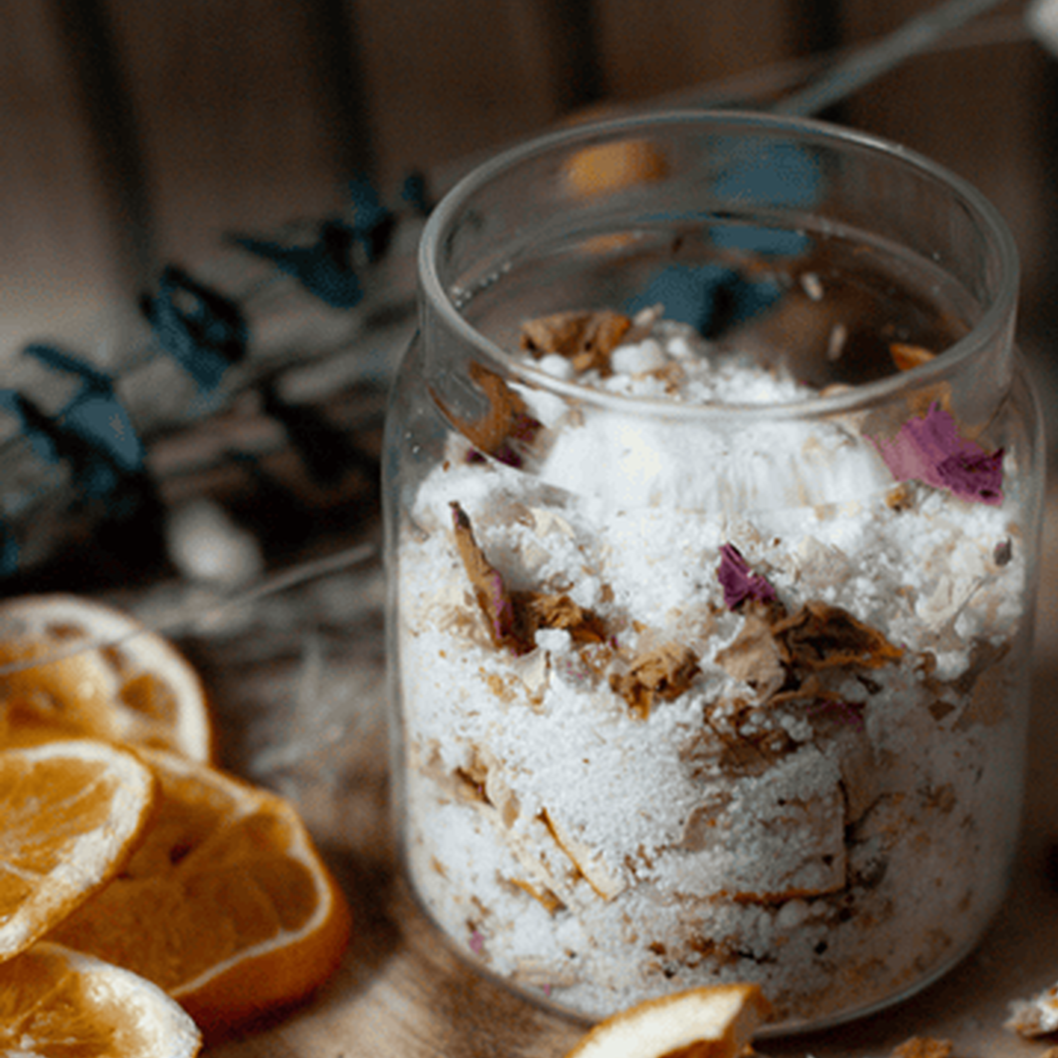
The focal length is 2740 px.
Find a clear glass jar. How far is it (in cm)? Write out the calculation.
Position in the image: (716, 565)
Opposite edges: (707, 982), (716, 113)
Size in pixels = √((716 − 707)² + (982 − 113)²) = 869 px
True size ≈ 11.7 cm
Distance from the camera = focal length × true size ÷ size in pixels = 2740 × 11.7 ÷ 869 = 36.9 cm
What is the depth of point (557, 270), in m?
0.427
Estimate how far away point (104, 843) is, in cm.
37.5
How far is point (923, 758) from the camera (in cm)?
36.7
